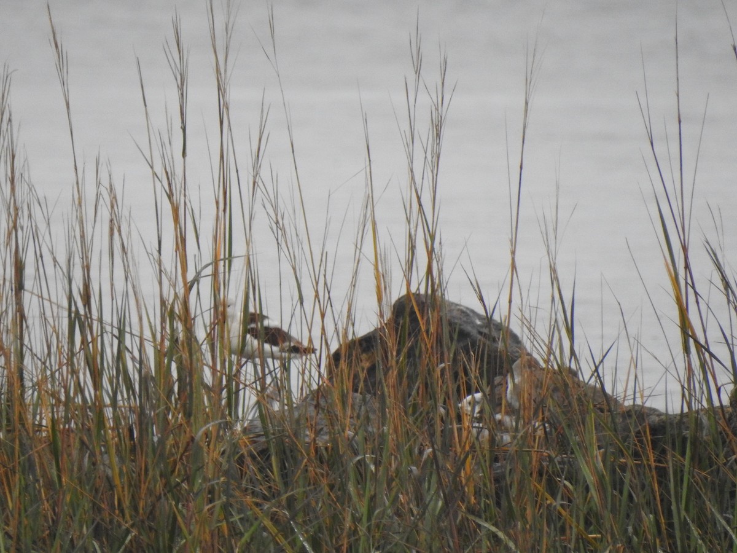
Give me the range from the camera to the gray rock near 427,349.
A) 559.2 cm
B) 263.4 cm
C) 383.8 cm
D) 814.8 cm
C

